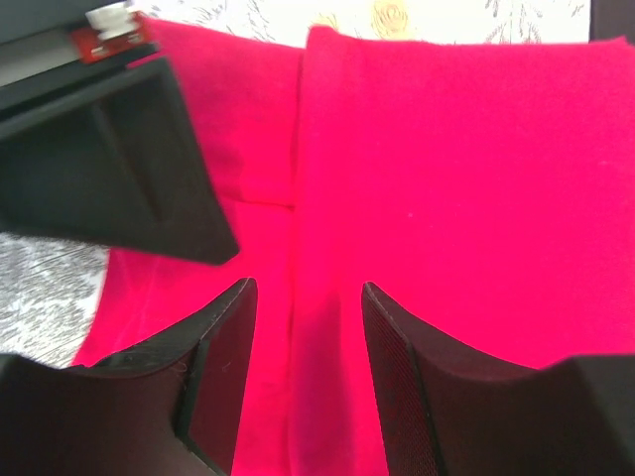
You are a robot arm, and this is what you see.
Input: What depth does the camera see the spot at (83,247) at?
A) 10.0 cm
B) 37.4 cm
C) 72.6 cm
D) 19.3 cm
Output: D) 19.3 cm
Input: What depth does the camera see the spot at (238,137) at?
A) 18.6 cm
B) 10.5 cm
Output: A) 18.6 cm
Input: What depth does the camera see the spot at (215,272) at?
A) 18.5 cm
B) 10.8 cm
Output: A) 18.5 cm
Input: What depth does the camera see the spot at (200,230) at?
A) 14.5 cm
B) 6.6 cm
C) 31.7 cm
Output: A) 14.5 cm
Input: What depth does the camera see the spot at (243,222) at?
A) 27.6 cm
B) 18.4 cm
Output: B) 18.4 cm
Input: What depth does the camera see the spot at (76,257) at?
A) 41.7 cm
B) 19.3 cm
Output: B) 19.3 cm
